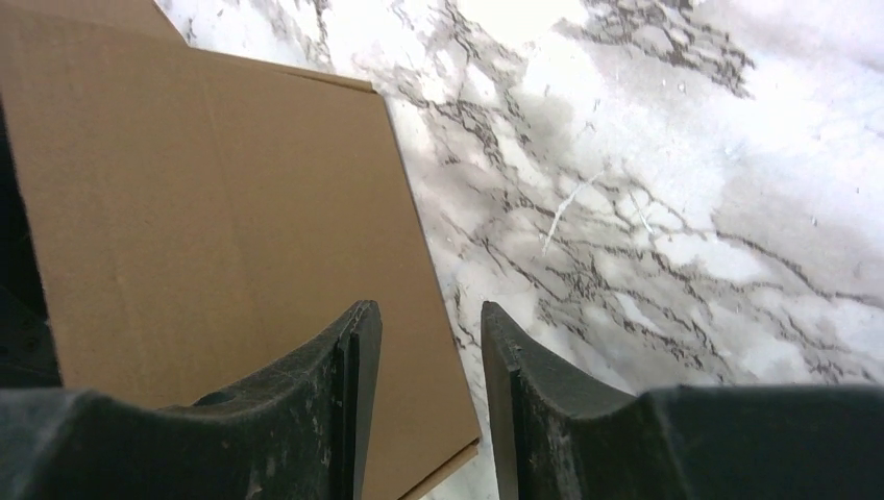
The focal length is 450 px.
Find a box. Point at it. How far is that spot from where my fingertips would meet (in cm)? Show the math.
Where the fingertips would meet: pixel (428, 310), depth ~ 14.9 cm
Box: pixel (213, 184), depth ~ 14.4 cm
Ahead = object depth - fingertip depth = 14.4 - 14.9 = -0.5 cm
Right of the fingertips ~ -6.9 cm
Down from the fingertips ~ -4.0 cm
Distance = sqrt(ahead**2 + right**2 + down**2) = sqrt((-0.5)**2 + (-6.9)**2 + (-4.0)**2) = 8.0 cm
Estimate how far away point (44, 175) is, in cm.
11.1
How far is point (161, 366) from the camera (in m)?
0.119
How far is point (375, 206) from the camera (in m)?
0.198
